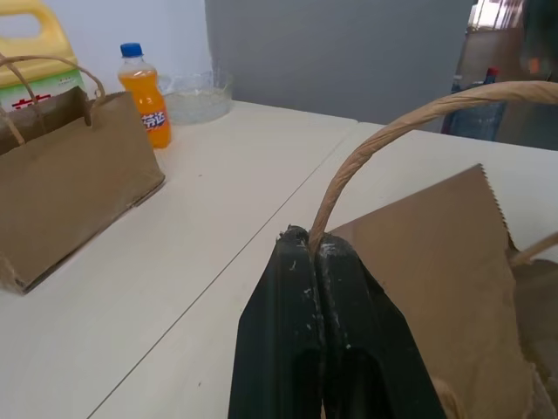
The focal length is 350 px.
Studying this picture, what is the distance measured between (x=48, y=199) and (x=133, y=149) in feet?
0.38

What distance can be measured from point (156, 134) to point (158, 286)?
12.18 inches

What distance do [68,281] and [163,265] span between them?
93 mm

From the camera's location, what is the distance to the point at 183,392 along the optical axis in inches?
9.66

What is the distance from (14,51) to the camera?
0.38 metres

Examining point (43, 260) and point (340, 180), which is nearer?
point (340, 180)

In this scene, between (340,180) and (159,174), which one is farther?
(159,174)

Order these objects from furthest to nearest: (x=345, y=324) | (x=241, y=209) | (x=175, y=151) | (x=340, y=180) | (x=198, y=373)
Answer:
(x=175, y=151) → (x=241, y=209) → (x=198, y=373) → (x=340, y=180) → (x=345, y=324)

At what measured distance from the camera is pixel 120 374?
258mm

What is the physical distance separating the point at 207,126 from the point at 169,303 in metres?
0.42

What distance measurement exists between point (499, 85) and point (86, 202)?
0.39 metres

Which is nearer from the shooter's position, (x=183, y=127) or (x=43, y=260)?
(x=43, y=260)

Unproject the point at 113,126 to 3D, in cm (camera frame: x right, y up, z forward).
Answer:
(-18.3, 9.5, 37.9)

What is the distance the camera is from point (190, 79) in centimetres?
75.7

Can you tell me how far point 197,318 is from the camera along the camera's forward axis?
0.30 meters

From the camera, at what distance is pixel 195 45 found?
777mm

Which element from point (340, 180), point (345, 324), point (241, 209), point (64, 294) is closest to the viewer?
point (345, 324)

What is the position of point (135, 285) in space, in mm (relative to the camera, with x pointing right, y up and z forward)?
(-138, -70, 331)

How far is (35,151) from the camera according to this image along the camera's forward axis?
305mm

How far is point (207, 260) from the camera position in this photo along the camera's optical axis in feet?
1.17

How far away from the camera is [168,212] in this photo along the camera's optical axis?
42.8 centimetres

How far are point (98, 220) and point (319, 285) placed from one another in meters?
0.38

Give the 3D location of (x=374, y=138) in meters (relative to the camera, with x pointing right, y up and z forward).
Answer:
(0.023, 0.018, 0.083)
